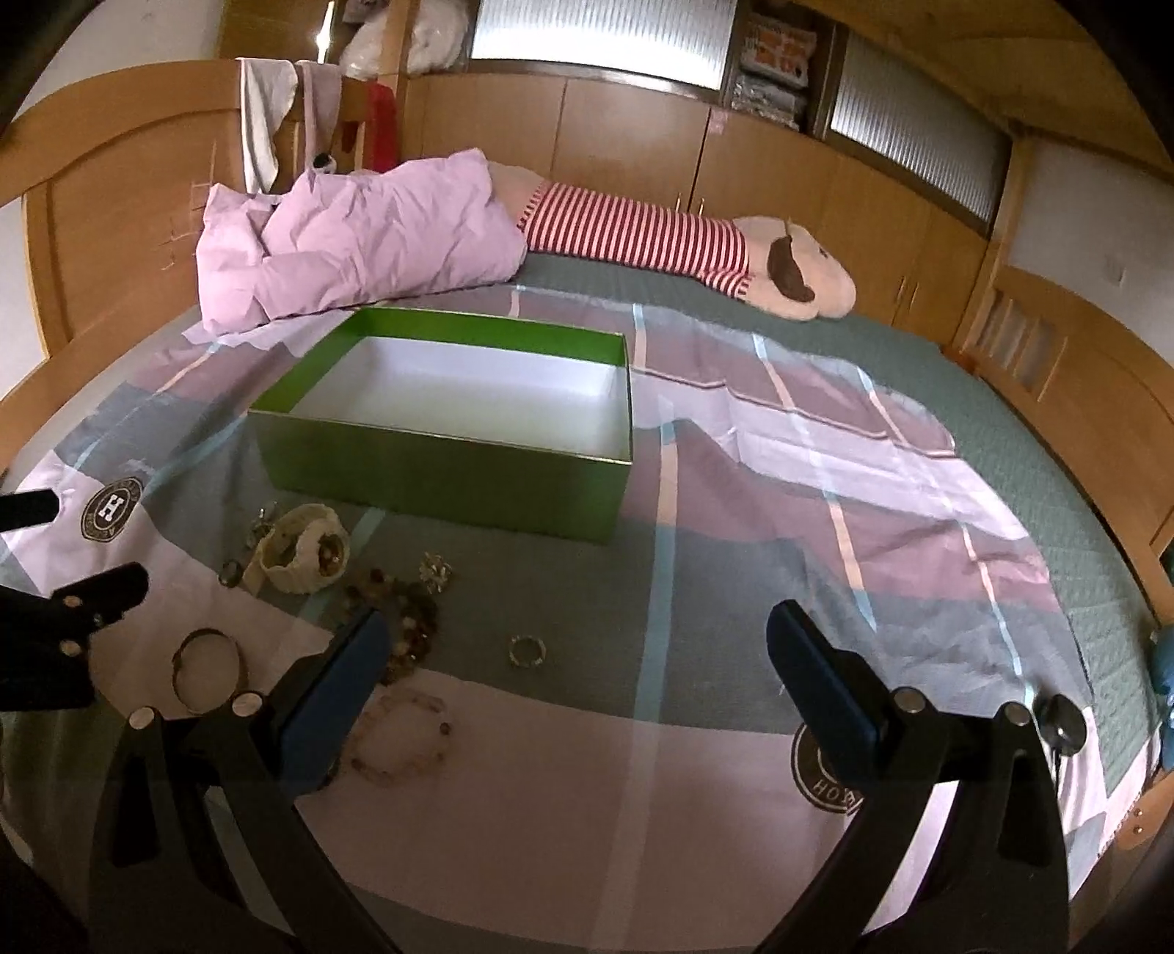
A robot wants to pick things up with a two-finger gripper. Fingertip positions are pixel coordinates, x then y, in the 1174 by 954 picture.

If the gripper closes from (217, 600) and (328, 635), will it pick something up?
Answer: No

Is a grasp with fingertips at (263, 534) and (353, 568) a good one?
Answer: Yes

